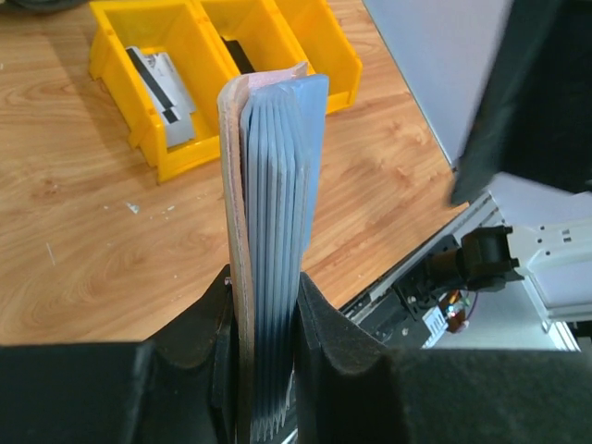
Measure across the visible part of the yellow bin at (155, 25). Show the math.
Physical span ≈ 13.8 cm
Edges: (115, 101), (222, 42)
Span in pixels = √((222 - 115)² + (101 - 42)²) = 122 px
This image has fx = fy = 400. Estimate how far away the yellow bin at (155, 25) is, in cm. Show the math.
Distance = focal length · physical span / span in pixels = 400 · 13.8 / 122 = 45.2 cm
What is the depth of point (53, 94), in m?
0.42
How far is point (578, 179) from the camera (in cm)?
19.3
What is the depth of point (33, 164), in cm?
38.9
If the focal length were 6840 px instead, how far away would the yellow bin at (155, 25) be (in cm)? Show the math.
Distance = focal length · physical span / span in pixels = 6840 · 13.8 / 122 = 773.7 cm
